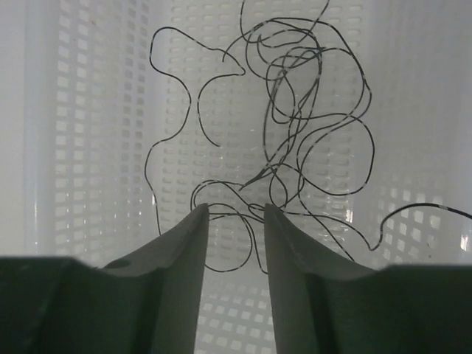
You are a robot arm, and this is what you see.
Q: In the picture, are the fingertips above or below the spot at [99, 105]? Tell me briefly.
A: In the picture, the fingertips are below the spot at [99, 105].
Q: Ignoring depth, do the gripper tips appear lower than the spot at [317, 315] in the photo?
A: No.
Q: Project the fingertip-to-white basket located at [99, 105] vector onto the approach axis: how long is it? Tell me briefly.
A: Approximately 111 millimeters.
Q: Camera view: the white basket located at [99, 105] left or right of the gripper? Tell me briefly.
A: Left, that's it.
